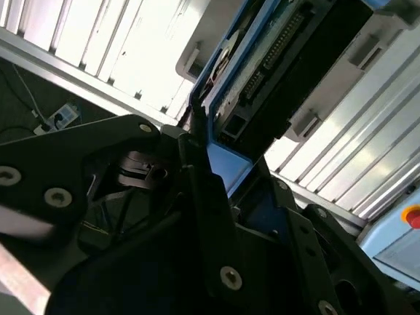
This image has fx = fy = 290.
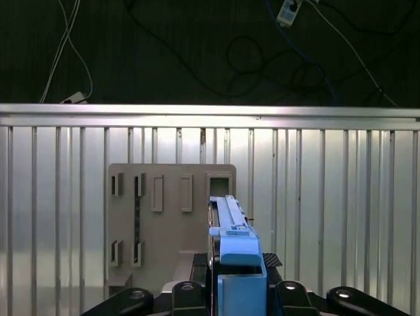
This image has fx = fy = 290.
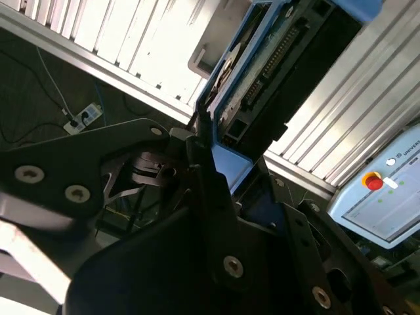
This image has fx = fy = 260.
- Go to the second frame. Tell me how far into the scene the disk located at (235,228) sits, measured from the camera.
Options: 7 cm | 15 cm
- 15 cm
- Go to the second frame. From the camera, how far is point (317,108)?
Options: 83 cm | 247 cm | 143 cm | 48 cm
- 48 cm
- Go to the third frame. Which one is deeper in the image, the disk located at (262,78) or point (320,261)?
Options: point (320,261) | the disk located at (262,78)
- the disk located at (262,78)
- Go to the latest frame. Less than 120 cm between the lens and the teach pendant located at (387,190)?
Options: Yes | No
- Yes
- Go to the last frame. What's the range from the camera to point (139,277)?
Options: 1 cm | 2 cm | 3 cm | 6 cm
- 6 cm
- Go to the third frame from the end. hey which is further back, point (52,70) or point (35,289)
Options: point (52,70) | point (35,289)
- point (52,70)
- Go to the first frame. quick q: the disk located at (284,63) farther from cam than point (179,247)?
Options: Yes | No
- Yes
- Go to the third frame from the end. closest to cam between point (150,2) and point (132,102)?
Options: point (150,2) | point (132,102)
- point (150,2)
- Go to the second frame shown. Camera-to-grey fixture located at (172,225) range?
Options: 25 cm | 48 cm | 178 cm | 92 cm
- 48 cm
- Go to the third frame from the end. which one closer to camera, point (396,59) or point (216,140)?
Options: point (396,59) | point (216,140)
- point (216,140)
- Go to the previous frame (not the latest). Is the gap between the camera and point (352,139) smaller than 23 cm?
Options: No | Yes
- No
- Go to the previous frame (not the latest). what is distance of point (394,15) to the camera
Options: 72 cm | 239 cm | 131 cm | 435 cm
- 131 cm
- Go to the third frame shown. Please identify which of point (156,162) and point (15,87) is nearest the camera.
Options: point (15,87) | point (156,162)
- point (156,162)
